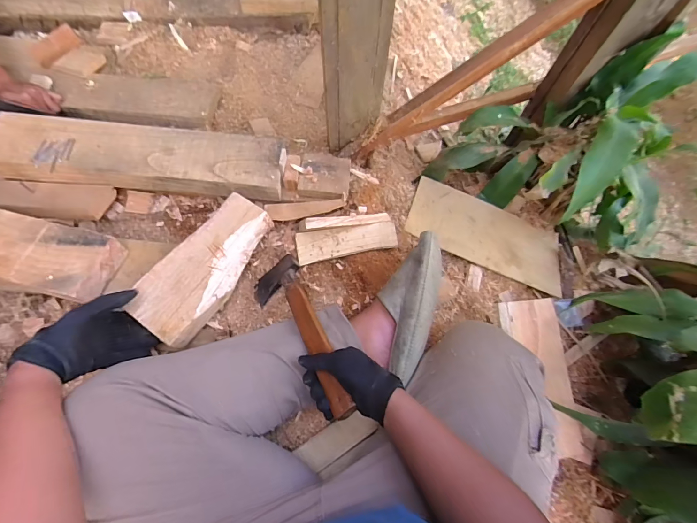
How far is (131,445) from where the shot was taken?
409 millimetres

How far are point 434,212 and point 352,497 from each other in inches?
25.25

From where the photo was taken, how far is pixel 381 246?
2.403 feet

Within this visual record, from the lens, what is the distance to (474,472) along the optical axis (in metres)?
0.407

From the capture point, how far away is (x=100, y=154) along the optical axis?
0.669m

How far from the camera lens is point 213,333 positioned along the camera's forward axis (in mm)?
626

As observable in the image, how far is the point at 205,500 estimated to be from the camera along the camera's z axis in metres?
0.413

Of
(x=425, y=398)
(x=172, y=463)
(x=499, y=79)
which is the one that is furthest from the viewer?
(x=499, y=79)

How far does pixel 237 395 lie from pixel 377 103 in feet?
1.907

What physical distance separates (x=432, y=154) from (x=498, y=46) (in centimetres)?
48.1

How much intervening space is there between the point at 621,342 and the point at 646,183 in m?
0.371

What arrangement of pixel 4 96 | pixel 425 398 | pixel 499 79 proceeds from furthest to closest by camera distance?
pixel 499 79
pixel 4 96
pixel 425 398

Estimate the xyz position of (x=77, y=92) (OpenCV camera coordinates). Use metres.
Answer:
(-0.636, -0.396, 0.805)

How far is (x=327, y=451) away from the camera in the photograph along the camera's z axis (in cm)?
58.5

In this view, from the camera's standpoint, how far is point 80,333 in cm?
47.1

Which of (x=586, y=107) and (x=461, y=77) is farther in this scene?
(x=586, y=107)

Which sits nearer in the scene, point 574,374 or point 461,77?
point 461,77

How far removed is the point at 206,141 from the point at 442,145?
0.829m

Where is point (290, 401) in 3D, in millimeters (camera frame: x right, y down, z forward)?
(-90, 221, 534)

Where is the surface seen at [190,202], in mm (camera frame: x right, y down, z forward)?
(-347, -129, 748)

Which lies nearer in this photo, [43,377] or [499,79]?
[43,377]

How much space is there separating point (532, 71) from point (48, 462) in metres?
2.601

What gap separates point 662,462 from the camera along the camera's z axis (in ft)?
1.791
